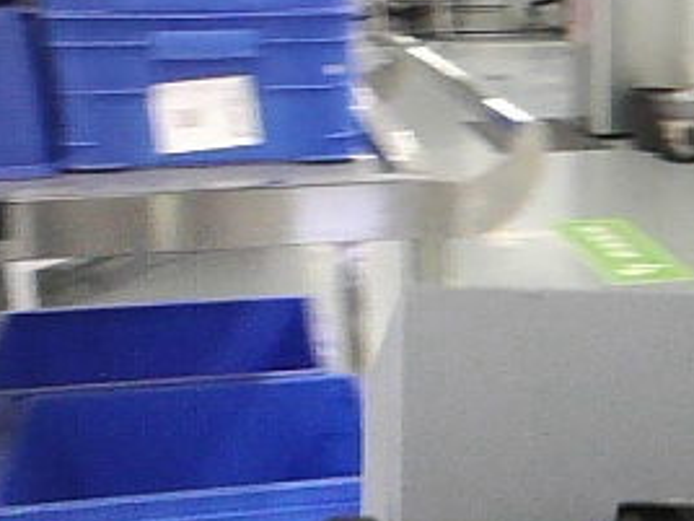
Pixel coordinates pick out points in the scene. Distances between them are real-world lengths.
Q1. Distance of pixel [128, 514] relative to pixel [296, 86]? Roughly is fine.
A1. It's about 19 inches.

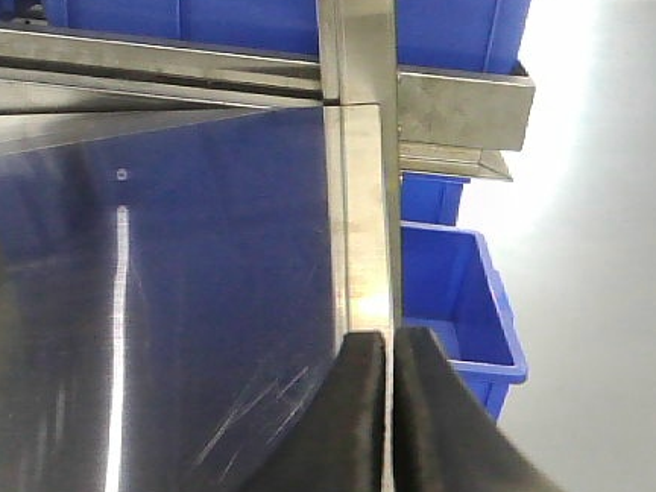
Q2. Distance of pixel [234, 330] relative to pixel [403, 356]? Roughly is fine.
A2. It's about 11 inches.

